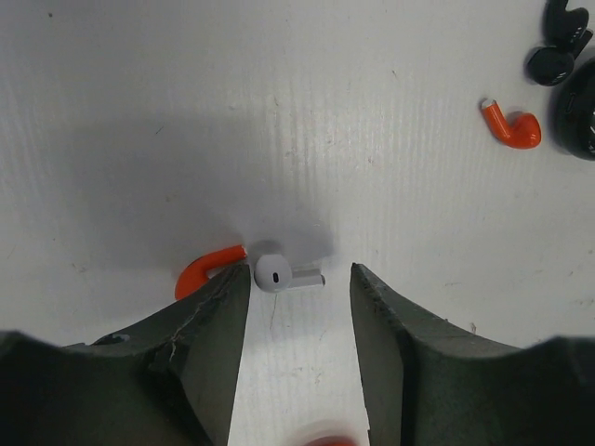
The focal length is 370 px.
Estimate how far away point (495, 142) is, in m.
0.168
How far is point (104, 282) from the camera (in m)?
0.138
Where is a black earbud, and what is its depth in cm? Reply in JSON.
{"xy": [550, 65], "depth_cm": 15.5}
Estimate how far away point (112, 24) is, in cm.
11.2
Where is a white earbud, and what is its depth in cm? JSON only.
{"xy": [273, 274], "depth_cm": 15.3}
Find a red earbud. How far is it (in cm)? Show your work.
Pixel: (522, 135)
Edges: (485, 117), (541, 137)
Span in the image = sqrt((541 - 485)**2 + (137 - 117)**2) = 59 px
True span ~ 2.7 cm
Depth = focal length * true span / span in the image = 370 * 2.7 / 59 = 16.9 cm
